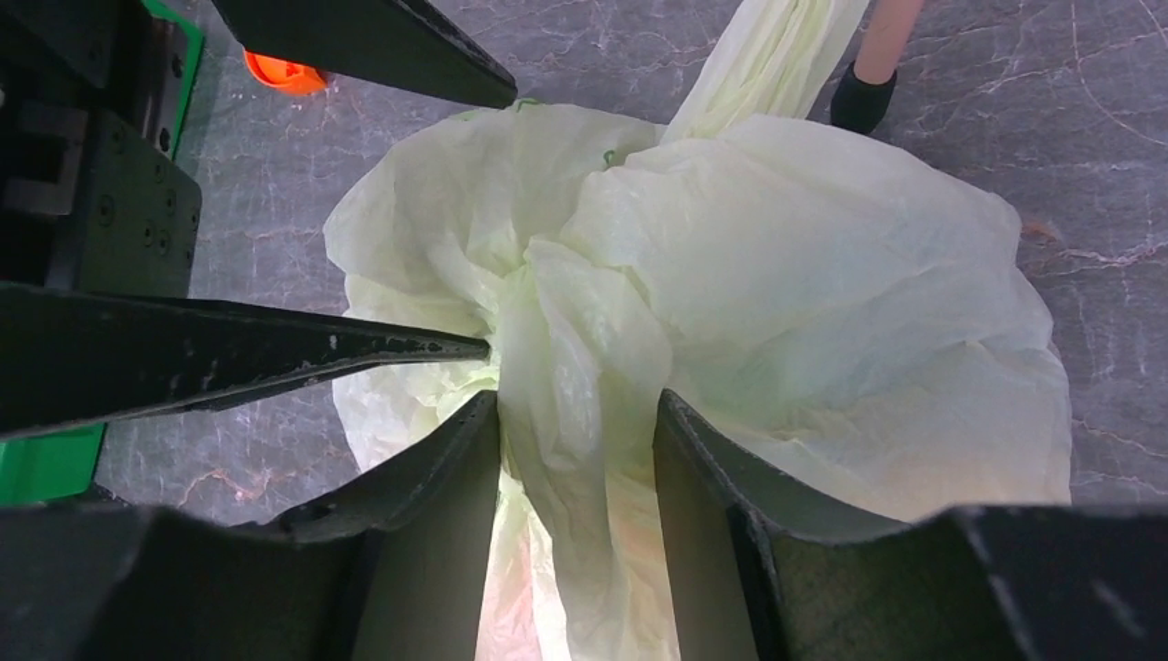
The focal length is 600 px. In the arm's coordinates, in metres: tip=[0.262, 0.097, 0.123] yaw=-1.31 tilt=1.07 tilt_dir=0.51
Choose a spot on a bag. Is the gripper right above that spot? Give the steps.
Bag: pixel (579, 357)
Where the gripper would land: (576, 401)
Offset right in the image ≈ 0.014 m
Offset up in the image ≈ 0.009 m
Image right, in the arm's axes = (cos(yaw), sin(yaw)) = (cos(-1.31), sin(-1.31)) = (0.258, -0.966)
Image up, in the arm's axes = (-sin(yaw), cos(yaw)) = (0.966, 0.258)
Move = offset right · image right + offset up · image up = 0.014 · (0.258, -0.966) + 0.009 · (0.966, 0.258) = (0.012, -0.011) m
Goal = tip + move = (0.262, 0.097) + (0.012, -0.011) = (0.274, 0.086) m
Length of the move = √(0.012² + (-0.011)²) = 0.016 m
Lined up (within 0.02 m)? 0.016 < 0.02, so yes
